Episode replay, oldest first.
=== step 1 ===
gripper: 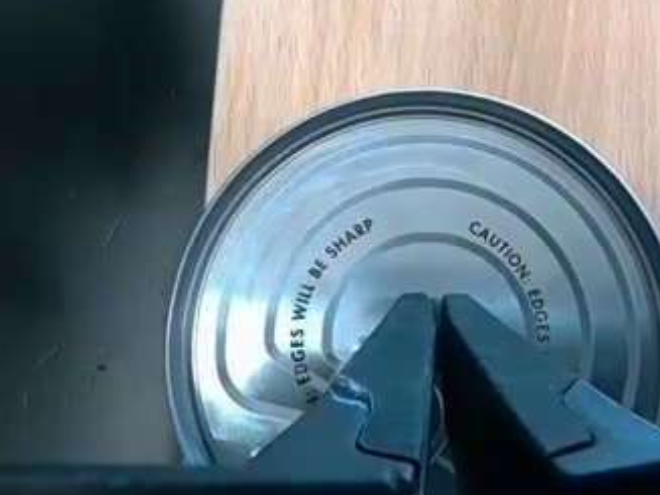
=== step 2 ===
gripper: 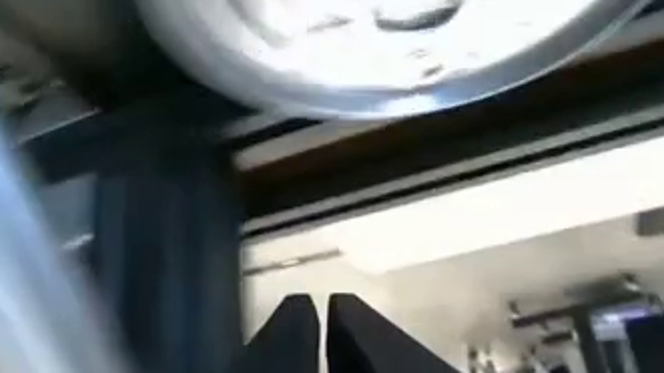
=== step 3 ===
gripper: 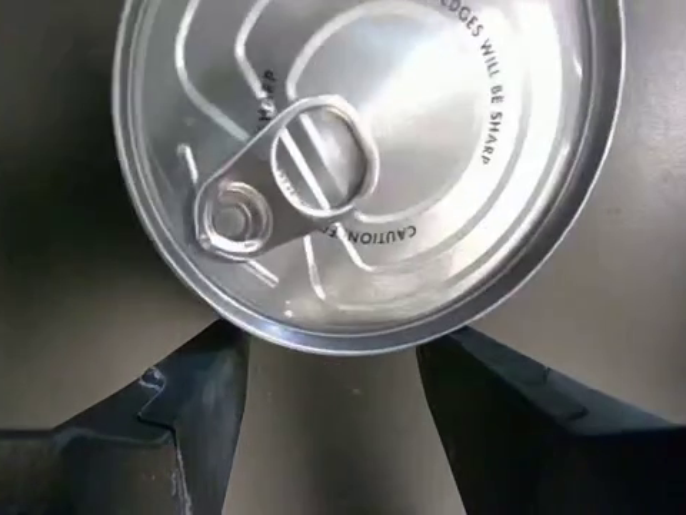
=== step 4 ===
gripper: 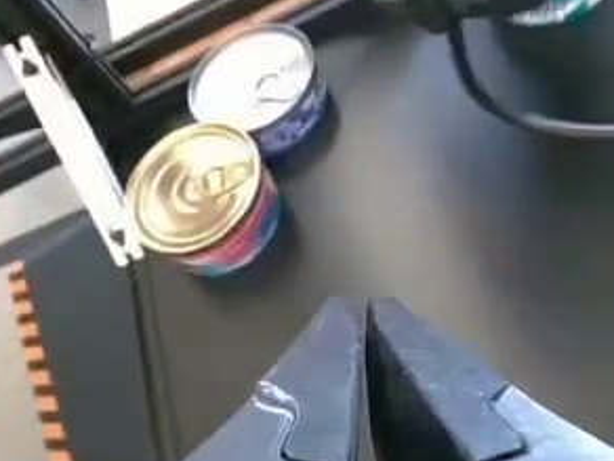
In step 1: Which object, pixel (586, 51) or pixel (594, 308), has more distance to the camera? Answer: pixel (586, 51)
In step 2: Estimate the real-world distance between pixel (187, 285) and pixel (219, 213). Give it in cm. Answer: 2.7
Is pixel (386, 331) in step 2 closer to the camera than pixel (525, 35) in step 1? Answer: yes
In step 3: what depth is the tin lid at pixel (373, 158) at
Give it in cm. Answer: 7.7
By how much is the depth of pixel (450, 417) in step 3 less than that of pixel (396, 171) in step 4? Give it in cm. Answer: 31.5
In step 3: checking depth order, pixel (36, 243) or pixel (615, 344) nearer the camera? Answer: pixel (36, 243)
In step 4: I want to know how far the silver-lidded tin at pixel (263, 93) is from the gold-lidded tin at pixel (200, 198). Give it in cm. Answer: 8.2
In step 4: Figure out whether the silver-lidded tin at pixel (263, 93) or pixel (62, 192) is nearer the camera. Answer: silver-lidded tin at pixel (263, 93)
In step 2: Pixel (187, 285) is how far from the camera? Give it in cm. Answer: 16.6
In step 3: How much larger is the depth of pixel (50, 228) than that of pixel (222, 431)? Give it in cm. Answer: 2.1
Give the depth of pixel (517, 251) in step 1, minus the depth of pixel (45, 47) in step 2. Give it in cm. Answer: -4.3
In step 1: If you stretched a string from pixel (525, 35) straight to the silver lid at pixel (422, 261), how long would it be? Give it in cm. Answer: 7.0
